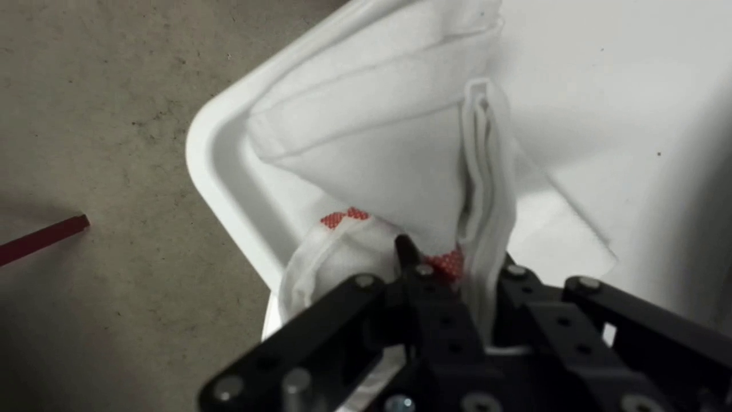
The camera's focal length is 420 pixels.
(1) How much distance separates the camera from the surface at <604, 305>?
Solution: 0.11 m
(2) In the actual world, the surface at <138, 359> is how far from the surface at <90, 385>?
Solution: 0.21 m
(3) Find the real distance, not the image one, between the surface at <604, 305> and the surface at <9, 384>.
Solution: 1.86 m
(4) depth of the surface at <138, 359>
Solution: 1.30 m
